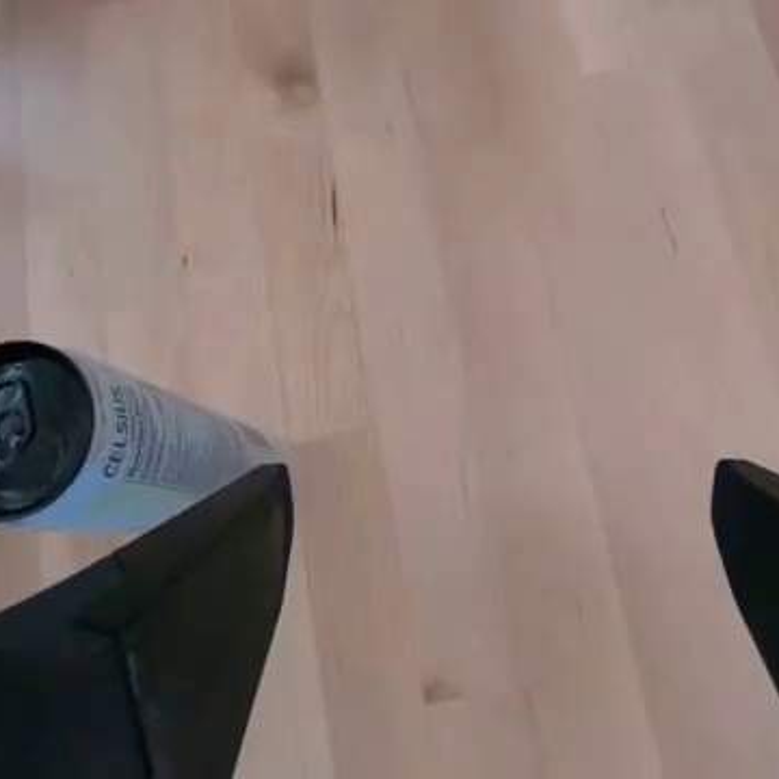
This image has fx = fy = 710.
How far from the tips of my gripper is the can? Give it in millimeters.
Answer: around 146 mm
